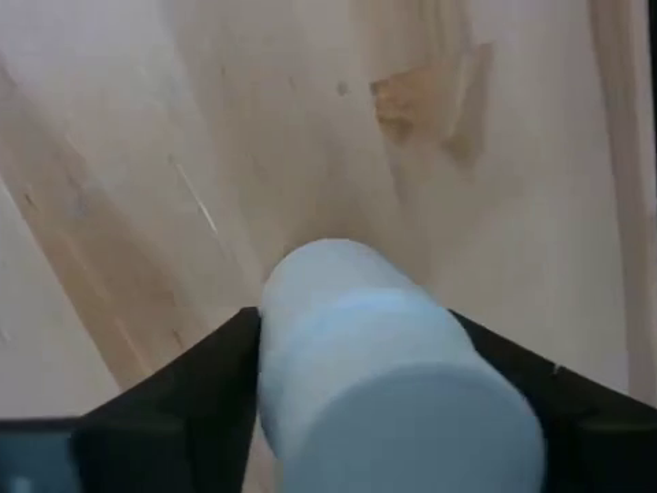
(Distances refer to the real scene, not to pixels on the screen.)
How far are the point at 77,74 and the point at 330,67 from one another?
6.1 cm

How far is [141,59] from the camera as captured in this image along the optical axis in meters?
0.10

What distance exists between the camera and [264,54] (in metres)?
0.11

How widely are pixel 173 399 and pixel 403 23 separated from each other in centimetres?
10.9

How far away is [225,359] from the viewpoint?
3.00 inches

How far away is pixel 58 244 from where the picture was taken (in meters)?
0.10

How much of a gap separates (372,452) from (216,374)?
0.089 feet

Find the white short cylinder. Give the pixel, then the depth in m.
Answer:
(388, 370), 0.059 m

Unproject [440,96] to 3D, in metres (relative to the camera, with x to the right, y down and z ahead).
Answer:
(0.032, -0.043, 0.129)

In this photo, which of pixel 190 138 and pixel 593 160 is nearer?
pixel 190 138

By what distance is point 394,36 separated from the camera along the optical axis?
12.0cm

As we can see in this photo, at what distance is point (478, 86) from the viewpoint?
5.24 inches

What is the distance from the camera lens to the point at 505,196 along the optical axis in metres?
0.15

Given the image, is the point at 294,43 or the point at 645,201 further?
the point at 645,201

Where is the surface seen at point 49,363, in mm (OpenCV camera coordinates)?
(-70, 29, 107)

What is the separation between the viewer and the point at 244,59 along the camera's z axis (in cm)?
10.8

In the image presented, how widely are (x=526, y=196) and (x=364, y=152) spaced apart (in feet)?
0.20

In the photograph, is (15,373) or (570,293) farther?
(570,293)
